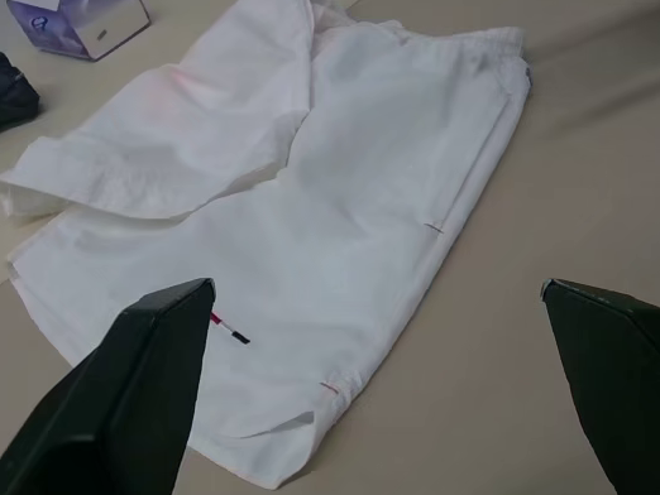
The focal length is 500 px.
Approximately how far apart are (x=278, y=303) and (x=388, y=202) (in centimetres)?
8.8

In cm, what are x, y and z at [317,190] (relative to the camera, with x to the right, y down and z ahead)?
(-0.7, -3.4, 30.1)

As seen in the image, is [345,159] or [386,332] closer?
[386,332]

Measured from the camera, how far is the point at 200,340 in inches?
3.77

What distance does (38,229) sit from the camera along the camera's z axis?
1.152 feet

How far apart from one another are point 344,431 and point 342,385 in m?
0.02

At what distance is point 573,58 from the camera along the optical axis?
1.230 ft

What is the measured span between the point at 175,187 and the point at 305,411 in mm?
190

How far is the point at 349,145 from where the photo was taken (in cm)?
31.9

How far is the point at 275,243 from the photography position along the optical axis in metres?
0.28

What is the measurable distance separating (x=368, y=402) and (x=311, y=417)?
0.085ft

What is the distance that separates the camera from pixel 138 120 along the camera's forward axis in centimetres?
38.1

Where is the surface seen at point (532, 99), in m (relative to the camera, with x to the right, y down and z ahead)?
(0.141, -0.103, 0.349)

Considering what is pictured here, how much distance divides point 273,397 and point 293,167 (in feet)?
0.50

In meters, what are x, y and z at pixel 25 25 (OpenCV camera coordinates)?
(-0.336, -0.245, 0.553)

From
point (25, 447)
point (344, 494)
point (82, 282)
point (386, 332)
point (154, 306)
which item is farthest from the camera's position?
point (82, 282)

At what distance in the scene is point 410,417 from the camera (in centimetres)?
20.2

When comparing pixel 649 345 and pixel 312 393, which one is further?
pixel 312 393

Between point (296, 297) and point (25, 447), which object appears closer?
point (25, 447)

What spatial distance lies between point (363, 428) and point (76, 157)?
257mm

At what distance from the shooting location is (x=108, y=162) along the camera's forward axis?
1.103 feet

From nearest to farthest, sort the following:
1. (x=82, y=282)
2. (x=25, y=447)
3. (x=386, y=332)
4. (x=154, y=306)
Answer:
1. (x=25, y=447)
2. (x=154, y=306)
3. (x=386, y=332)
4. (x=82, y=282)

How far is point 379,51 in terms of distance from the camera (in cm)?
38.0
